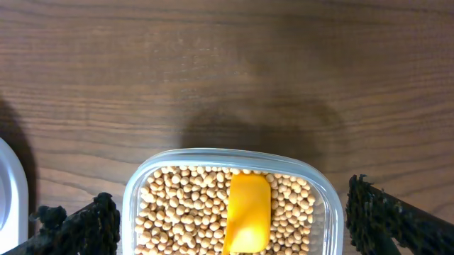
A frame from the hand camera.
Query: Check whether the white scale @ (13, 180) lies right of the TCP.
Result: no
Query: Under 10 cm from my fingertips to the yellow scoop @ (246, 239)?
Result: yes
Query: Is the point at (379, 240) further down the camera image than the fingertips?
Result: yes
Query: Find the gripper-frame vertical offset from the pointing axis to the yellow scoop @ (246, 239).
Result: down 6.8 cm
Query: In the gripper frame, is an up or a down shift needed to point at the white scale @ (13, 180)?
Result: down
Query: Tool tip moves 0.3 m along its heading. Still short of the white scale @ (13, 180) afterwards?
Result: no
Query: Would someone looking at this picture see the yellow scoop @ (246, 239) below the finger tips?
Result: yes
